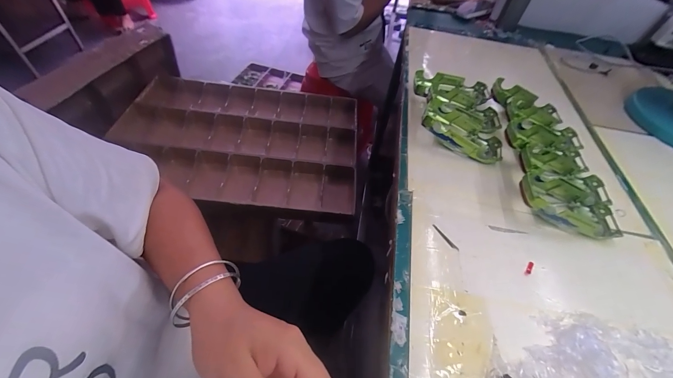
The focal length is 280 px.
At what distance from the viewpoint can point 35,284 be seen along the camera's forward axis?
0.170m

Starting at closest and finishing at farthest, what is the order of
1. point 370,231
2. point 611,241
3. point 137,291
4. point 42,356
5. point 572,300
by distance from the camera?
point 42,356 → point 137,291 → point 572,300 → point 611,241 → point 370,231

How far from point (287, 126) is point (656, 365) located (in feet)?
2.589

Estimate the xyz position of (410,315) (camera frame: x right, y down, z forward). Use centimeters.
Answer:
(7.3, 12.5, 28.1)

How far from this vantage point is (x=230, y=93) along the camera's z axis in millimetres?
872

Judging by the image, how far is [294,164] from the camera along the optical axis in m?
0.728

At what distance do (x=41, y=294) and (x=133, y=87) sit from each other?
2.733 ft

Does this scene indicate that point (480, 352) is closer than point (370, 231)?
Yes

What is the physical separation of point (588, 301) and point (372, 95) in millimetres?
946

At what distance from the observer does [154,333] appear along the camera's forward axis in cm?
27.1

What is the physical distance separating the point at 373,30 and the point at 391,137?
392mm

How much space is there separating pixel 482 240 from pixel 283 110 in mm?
715

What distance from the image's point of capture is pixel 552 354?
268mm

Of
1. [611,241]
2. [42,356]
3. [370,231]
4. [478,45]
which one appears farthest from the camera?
[370,231]

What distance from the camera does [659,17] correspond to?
0.709 meters

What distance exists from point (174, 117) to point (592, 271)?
933mm

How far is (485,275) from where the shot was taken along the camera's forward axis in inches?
12.33

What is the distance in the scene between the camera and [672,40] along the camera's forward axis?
0.683m

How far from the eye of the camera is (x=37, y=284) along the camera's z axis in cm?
17.1

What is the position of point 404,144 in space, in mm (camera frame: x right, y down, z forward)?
(104, -67, 436)

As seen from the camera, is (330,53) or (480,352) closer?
(480,352)

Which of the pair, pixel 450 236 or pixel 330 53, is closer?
pixel 450 236

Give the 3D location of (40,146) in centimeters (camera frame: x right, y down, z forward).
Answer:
(-20.1, -2.9, 19.3)
